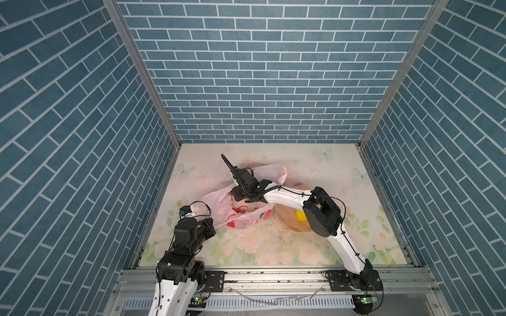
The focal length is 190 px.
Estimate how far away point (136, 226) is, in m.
0.873
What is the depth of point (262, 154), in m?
1.179
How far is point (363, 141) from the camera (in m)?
1.239
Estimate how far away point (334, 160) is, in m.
1.168
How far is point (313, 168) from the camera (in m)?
1.112
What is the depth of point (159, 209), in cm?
95.2
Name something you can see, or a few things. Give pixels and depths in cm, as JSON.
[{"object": "aluminium base rail", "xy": [135, 281], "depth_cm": 76.3}]
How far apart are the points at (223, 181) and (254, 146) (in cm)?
31.8
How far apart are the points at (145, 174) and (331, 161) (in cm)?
100.8
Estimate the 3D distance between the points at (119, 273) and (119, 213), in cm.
23.6
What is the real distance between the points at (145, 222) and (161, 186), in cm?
21.2
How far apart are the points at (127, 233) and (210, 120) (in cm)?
67.9
